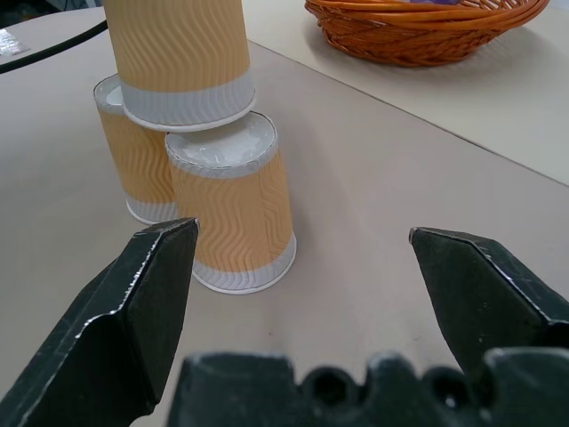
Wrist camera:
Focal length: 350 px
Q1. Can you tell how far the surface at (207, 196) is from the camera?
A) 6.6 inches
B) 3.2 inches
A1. A

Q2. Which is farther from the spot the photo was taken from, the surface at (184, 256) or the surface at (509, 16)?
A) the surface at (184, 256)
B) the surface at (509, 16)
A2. B

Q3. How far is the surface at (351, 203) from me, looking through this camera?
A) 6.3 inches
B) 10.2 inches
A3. B

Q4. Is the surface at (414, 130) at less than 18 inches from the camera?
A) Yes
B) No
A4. A

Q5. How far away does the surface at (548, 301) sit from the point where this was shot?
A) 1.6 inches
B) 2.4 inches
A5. B

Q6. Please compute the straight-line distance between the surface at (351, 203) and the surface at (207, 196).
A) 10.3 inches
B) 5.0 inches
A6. B

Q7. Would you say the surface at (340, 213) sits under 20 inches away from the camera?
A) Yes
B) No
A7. A

